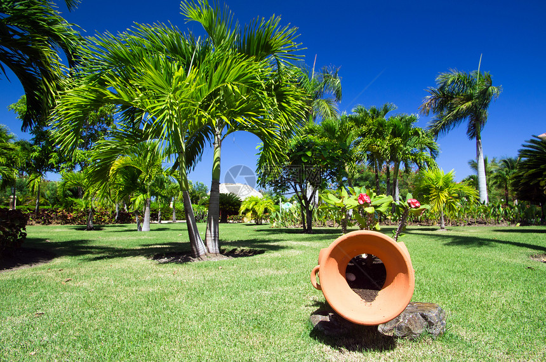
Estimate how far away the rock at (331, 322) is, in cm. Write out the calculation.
Opposite edges: (312, 314), (349, 333)
True size ≈ 35.1 cm
Size in pixels = √((349 − 312)² + (333 − 314)²) = 42 px
Focal length ≈ 300 px
Depth = focal length × true size / size in pixels = 300 × 35.1 / 42 = 250.7 cm
